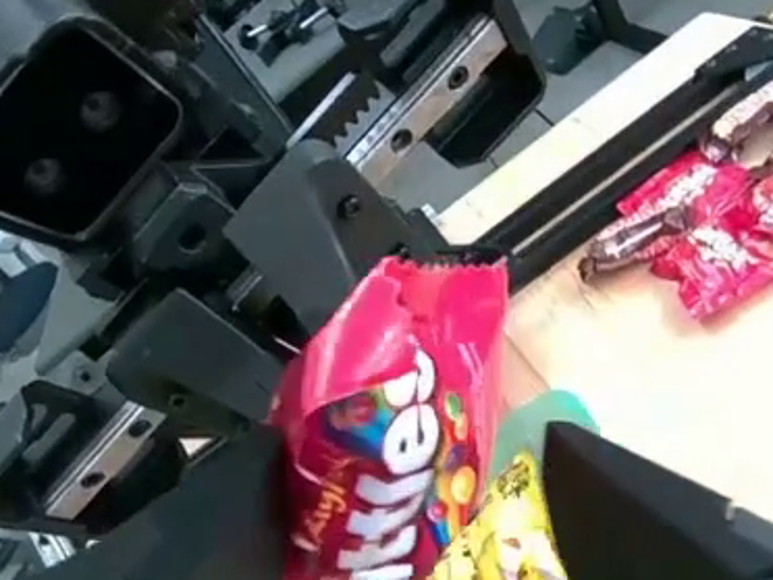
Query: Tell me the distance from the viewpoint to the red candy packet located at (385,408). Give it in m.
Result: 0.09 metres.
